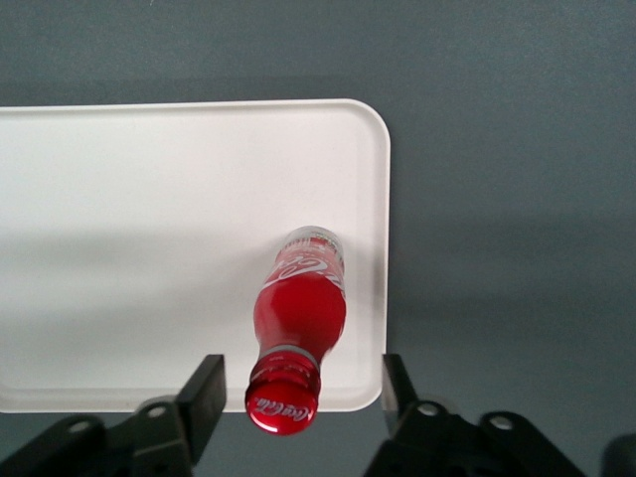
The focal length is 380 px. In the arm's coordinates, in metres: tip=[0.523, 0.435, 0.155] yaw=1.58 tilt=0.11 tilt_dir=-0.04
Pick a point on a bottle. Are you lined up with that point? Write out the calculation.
Bottle: at (299, 308)
Going straight down, the gripper lands at: (298, 370)
Error right in the picture ≈ -0.002 m
Error up in the picture ≈ 0.010 m
Picture right, in the arm's axes = (cos(yaw), sin(yaw)) = (cos(1.58), sin(1.58)) = (-0.009, 1.000)
Picture up, in the arm's axes = (-sin(yaw), cos(yaw)) = (-1.000, -0.009)
Move = error right * picture right + error up * picture up = -0.002 * (-0.009, 1.000) + 0.010 * (-1.000, -0.009) = (-0.010, -0.002) m
New position = tip + move = (0.523, 0.435) + (-0.010, -0.002) = (0.513, 0.433) m
Length of the move = sqrt((-0.010)^2 + (-0.002)^2) = 0.010 m
Lined up (within 0.02 m)? 0.010 < 0.02, so yes
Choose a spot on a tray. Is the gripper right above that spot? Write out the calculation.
Tray: at (149, 214)
Going straight down, the gripper lands at: (298, 370)
Error right in the picture ≈ -0.133 m
Error up in the picture ≈ 0.037 m
Picture right, in the arm's axes = (cos(yaw), sin(yaw)) = (cos(1.58), sin(1.58)) = (-0.009, 1.000)
Picture up, in the arm's axes = (-sin(yaw), cos(yaw)) = (-1.000, -0.009)
Move = error right * picture right + error up * picture up = -0.133 * (-0.009, 1.000) + 0.037 * (-1.000, -0.009) = (-0.036, -0.133) m
New position = tip + move = (0.523, 0.435) + (-0.036, -0.133) = (0.487, 0.302) m
Length of the move = sqrt((-0.036)^2 + (-0.133)^2) = 0.138 m
Lined up (within 0.02 m)? 0.138 >= 0.02, so no
